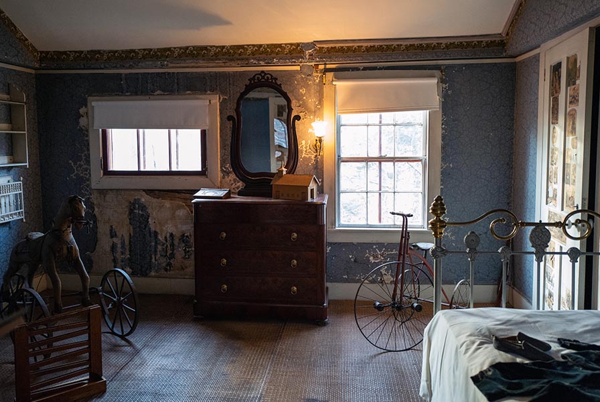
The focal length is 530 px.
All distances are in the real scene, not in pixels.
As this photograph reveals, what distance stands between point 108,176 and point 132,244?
830 millimetres

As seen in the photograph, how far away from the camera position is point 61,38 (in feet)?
18.9

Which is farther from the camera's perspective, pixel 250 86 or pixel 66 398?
pixel 250 86

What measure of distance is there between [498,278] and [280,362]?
275 cm

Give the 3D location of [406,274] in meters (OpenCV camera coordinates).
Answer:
(1.15, 0.80, 5.79)

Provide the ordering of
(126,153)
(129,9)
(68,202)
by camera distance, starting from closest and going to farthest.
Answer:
(68,202)
(129,9)
(126,153)

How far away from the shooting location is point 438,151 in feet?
18.6

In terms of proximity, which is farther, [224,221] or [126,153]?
[126,153]

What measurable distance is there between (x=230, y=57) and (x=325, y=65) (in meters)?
1.02

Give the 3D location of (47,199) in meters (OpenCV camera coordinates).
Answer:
(-2.99, -0.02, 6.31)

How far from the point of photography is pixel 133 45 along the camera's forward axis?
583 cm

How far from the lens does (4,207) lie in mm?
5559

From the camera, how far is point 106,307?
17.2ft

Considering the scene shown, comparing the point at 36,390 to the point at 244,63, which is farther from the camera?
the point at 244,63

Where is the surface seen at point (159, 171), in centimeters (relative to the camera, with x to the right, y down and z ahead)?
(-161, -33, 613)

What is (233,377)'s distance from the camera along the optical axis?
13.5 ft

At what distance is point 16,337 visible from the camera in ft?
11.2

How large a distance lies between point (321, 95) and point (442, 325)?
3452 mm

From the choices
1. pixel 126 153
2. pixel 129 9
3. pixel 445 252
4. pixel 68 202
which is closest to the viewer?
pixel 445 252

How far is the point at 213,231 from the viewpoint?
527 cm

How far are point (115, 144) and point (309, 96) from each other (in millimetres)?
2347

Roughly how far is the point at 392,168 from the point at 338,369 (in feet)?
7.98

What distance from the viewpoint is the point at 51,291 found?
637 cm
